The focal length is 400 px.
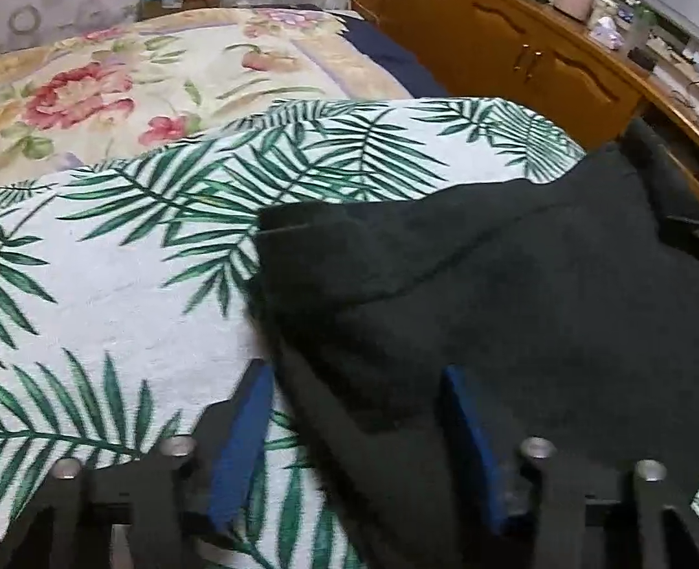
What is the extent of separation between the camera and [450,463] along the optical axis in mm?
100

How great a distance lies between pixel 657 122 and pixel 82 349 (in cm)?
129.8

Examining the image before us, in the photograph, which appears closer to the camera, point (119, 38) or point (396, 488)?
point (396, 488)

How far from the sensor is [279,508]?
105mm

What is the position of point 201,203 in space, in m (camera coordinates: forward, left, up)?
(0.162, 0.064, 0.034)

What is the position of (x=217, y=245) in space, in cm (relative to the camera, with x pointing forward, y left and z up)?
(15.2, 5.2, 1.5)

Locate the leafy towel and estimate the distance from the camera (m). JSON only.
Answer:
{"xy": [44, 292], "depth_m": 0.123}

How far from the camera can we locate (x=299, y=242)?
124 millimetres

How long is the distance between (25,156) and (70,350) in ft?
2.034

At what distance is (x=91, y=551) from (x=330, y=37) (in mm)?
1121

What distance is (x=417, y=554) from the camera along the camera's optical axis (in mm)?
90

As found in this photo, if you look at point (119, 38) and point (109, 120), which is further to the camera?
point (119, 38)

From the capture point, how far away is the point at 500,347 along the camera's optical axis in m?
0.127

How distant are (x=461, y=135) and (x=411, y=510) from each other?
0.216 meters

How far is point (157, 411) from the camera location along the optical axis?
11.3 centimetres

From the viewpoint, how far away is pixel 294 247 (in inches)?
4.86

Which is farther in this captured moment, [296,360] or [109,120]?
[109,120]

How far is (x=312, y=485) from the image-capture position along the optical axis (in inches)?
4.39
